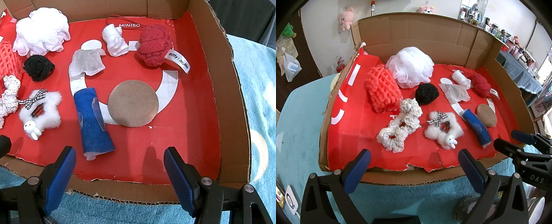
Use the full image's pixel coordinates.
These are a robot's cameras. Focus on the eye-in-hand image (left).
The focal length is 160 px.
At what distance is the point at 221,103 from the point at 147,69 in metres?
0.10

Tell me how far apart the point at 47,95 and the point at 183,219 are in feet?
0.67

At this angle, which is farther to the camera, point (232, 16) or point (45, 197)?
point (232, 16)

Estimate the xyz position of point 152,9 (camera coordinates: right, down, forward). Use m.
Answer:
(0.029, -0.168, 0.221)

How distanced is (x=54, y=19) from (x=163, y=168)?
237 mm

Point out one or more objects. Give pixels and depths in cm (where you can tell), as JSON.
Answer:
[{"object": "red plush", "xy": [153, 45], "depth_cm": 17.7}, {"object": "dark-covered table", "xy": [255, 2]}, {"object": "white roll", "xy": [115, 41], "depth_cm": 18.6}, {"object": "teal fluffy mat", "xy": [273, 104]}, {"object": "blue rolled cloth", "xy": [92, 122], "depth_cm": 14.8}, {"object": "gauze sheet", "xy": [87, 62], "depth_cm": 18.0}]

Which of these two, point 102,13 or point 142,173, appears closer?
point 142,173

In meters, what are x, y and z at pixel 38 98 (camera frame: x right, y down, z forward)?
(-0.117, -0.016, 0.159)

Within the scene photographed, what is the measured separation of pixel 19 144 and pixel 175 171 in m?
0.17

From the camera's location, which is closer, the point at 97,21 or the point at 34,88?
the point at 34,88

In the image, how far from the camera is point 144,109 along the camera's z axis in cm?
16.1

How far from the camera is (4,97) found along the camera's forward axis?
0.492ft

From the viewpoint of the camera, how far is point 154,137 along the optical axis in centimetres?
15.9

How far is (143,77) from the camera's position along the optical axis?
0.19 m

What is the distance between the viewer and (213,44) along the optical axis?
0.460 feet

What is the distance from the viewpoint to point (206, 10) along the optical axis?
14.2cm

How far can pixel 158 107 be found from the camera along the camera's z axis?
0.16 metres

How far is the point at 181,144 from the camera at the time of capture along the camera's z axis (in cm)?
15.5
